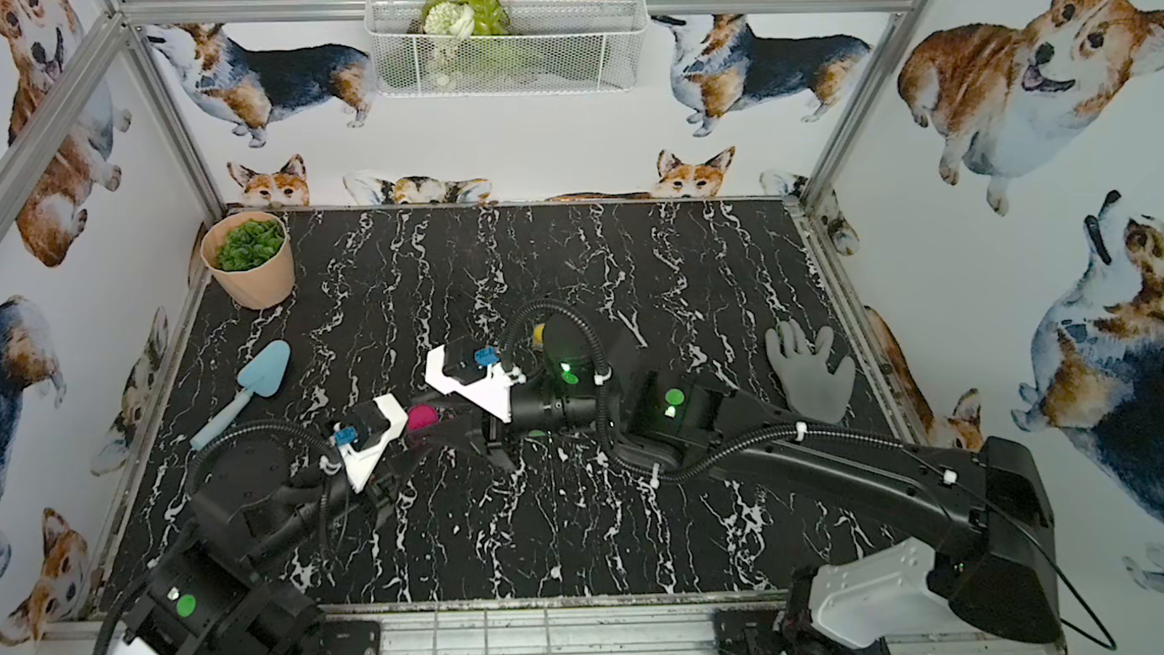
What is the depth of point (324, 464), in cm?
54.7
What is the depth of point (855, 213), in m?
1.198
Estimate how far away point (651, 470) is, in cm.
51.5
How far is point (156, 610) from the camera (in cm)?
49.2
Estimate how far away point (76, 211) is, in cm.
84.0
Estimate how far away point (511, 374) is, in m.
0.548
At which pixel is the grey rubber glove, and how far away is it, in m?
(808, 379), 0.979 m
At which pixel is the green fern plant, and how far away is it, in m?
(470, 4), 0.839 m
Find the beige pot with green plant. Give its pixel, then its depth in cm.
(247, 256), 101.2 cm
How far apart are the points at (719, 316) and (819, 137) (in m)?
0.408
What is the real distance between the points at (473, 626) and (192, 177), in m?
0.897
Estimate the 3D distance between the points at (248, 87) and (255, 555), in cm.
80.3
